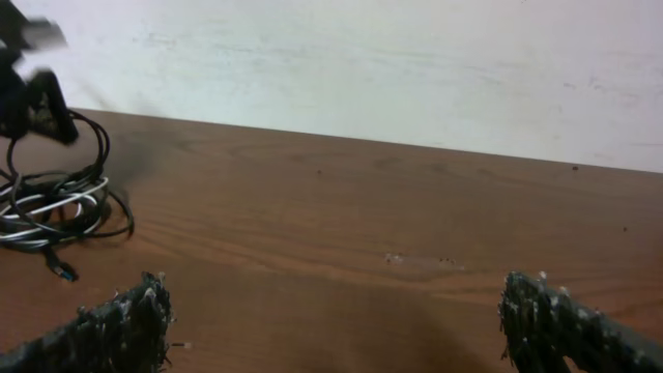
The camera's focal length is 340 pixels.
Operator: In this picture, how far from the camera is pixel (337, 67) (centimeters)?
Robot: 54.6
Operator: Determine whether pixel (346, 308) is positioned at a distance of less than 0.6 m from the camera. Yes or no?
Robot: yes
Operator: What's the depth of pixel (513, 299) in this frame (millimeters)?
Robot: 84
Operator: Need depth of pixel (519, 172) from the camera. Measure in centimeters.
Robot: 53.8
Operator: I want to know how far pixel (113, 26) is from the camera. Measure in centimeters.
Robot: 56.8
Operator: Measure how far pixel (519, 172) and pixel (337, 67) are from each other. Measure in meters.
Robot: 0.339
